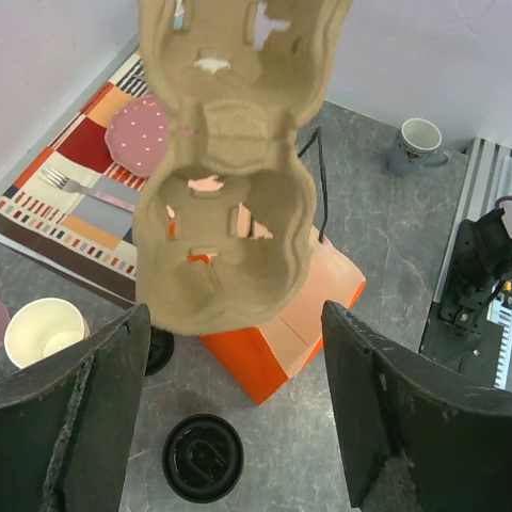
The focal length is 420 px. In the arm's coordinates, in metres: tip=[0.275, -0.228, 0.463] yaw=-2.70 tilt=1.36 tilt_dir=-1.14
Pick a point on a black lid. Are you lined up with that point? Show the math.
Black lid: at (204, 447)
Where the gripper would land if lowered straight down: (228, 422)
Gap right in the image: about -0.025 m
Gap up in the image: about -0.026 m
Image right, in the arm's axes = (cos(yaw), sin(yaw)) = (cos(-2.70), sin(-2.70)) = (-0.904, -0.427)
Image up, in the arm's axes = (-sin(yaw), cos(yaw)) = (0.427, -0.904)
Move = gap right * image right + gap up * image up = -0.025 * (-0.904, -0.427) + (-0.026) * (0.427, -0.904) = (0.011, 0.034) m
Goal = tip + move = (0.275, -0.228) + (0.011, 0.034) = (0.286, -0.194) m
Distance to move = sqrt(0.011^2 + 0.034^2) = 0.036 m
Lined up (within 0.02 m)? 0.036 >= 0.02, so no
